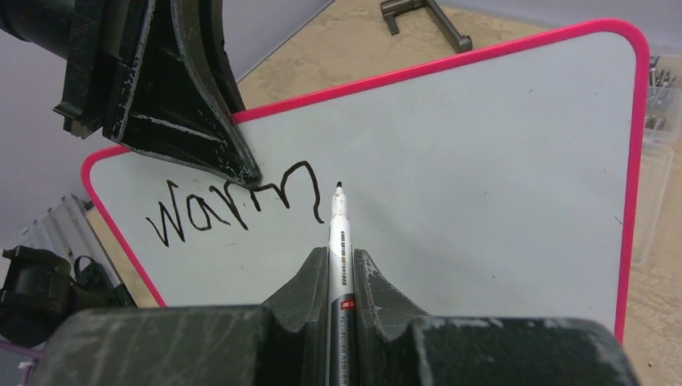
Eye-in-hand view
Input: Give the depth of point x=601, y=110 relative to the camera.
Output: The depth is 0.183 m.
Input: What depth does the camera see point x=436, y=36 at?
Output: Around 0.591 m.
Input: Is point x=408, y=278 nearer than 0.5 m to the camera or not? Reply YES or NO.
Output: YES
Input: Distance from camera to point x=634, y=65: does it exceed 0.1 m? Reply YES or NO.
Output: YES
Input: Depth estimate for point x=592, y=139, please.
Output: It's about 0.189 m away.
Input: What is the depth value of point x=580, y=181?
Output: Its depth is about 0.199 m.
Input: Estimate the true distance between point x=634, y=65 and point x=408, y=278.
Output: About 0.172 m.
